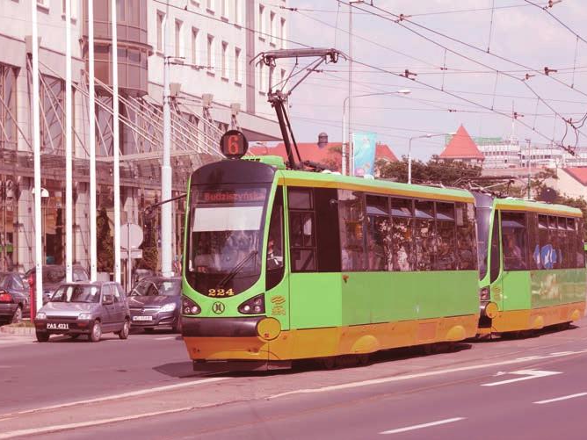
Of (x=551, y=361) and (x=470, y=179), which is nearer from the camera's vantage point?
(x=551, y=361)

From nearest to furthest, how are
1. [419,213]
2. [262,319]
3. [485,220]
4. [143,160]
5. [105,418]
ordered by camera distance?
1. [105,418]
2. [262,319]
3. [419,213]
4. [485,220]
5. [143,160]

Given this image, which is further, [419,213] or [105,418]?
[419,213]

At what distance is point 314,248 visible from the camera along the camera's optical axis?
765 inches

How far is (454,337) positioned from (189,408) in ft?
35.7

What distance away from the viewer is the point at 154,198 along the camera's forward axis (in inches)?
2271

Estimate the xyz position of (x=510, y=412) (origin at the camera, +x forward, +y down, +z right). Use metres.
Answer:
(13.76, 2.02, 2.28)

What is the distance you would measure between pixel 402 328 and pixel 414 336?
0.63 metres

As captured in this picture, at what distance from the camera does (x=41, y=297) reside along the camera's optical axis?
118 feet

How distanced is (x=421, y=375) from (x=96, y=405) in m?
5.56

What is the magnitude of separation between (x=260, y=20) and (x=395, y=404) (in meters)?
60.1

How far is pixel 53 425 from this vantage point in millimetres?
12824

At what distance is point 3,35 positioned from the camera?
150 ft

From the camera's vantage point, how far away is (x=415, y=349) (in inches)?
1000

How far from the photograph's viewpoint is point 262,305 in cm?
1850

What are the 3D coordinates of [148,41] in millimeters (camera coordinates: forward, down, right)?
(57459, -7786, -6347)

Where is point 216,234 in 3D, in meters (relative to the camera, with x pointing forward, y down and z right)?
(18.92, 0.21, -1.11)

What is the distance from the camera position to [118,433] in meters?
12.2

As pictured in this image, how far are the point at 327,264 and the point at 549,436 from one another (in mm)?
8126

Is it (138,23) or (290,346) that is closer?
(290,346)

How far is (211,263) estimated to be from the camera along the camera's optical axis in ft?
61.7

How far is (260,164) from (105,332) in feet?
43.3

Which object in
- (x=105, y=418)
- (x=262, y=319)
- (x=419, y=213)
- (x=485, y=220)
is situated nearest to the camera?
(x=105, y=418)
